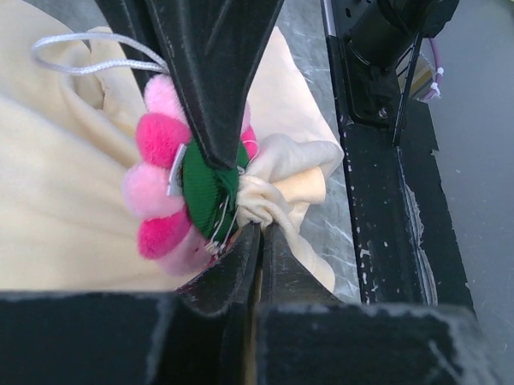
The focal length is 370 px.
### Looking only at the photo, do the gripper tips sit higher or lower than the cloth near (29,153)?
In the photo, the gripper tips appear lower than the cloth near (29,153).

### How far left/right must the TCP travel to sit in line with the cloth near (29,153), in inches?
I'd say 6.2in left.

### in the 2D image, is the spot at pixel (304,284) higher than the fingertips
No.

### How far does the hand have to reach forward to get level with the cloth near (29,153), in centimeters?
Something like 8.5cm.

